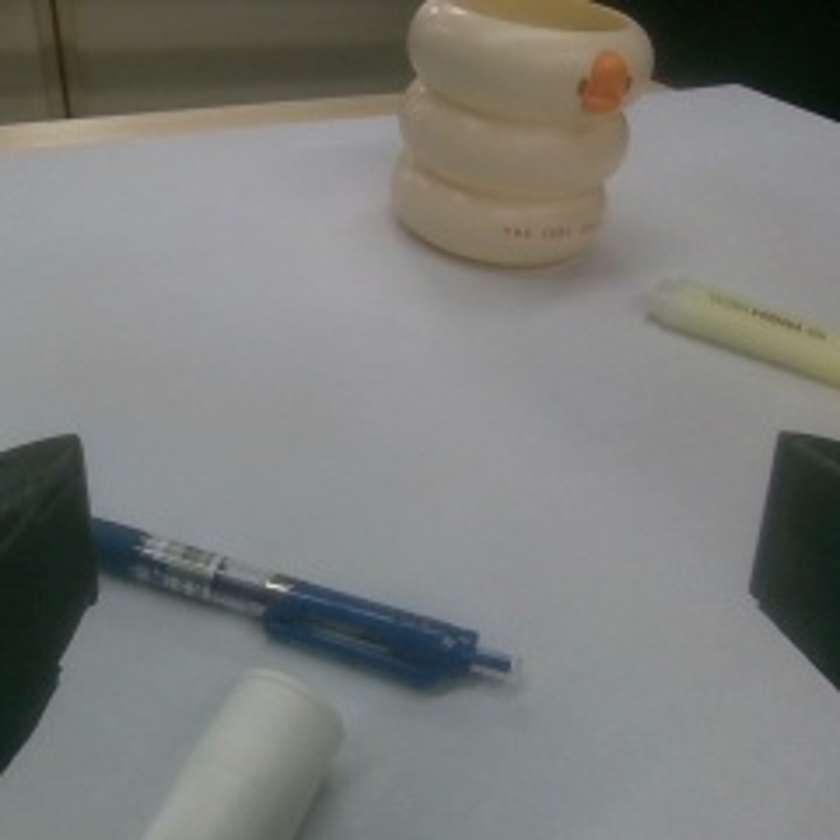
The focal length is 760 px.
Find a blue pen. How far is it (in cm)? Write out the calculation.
Position in the image: (379, 638)
Edge pixels: (289, 642), (307, 585)
Span in pixels = sqrt((307 - 289)**2 + (642 - 585)**2) = 60 px
True span ~ 1.4 cm
Depth = focal length * true span / span in pixels = 760 * 1.4 / 60 = 17.7 cm
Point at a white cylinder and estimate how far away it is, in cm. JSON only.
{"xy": [271, 743], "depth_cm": 14.0}
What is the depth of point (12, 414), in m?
0.237
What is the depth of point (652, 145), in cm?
50.2
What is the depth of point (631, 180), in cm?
44.7
